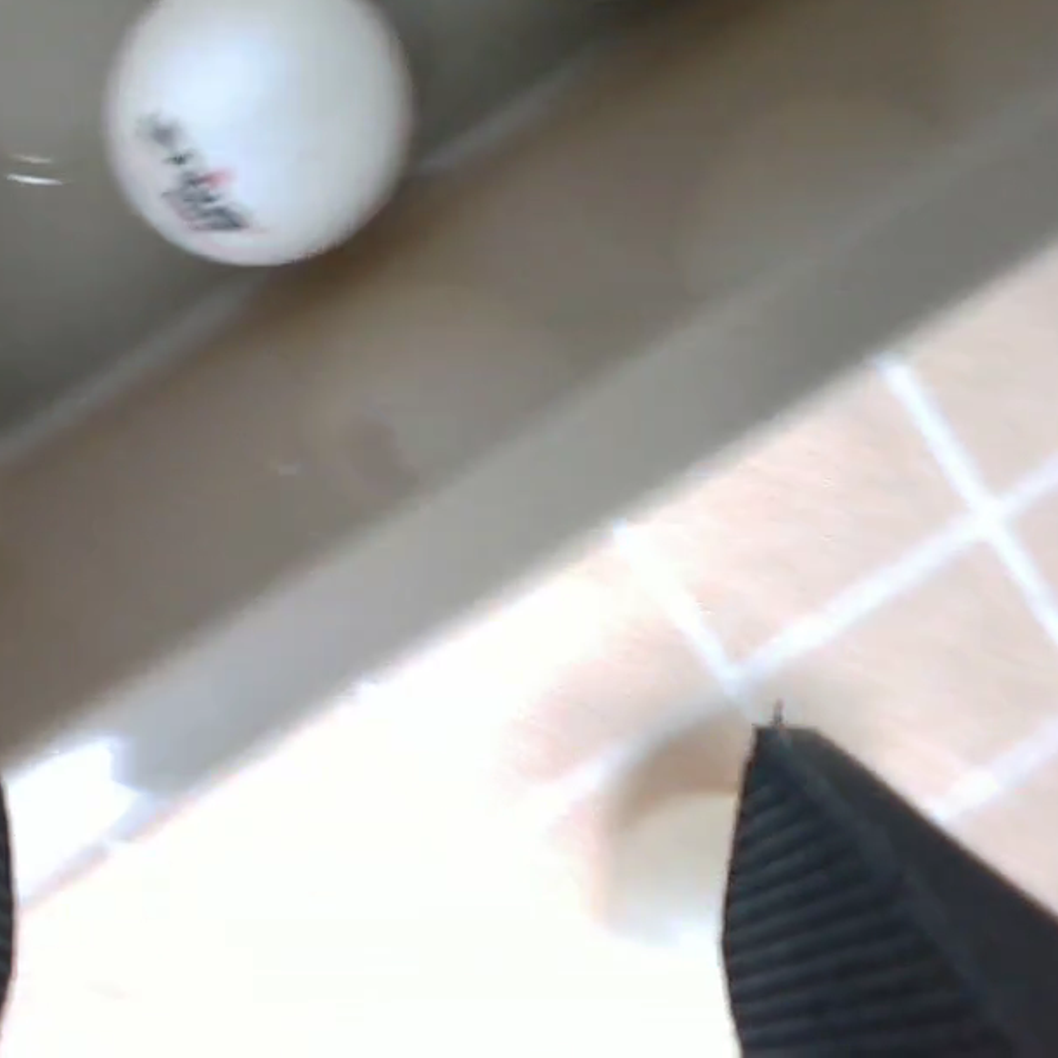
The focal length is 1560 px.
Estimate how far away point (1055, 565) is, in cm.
24.6
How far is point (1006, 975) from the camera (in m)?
0.08
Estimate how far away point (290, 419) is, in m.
0.19
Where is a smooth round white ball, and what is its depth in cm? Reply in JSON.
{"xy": [262, 85], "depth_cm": 19.2}
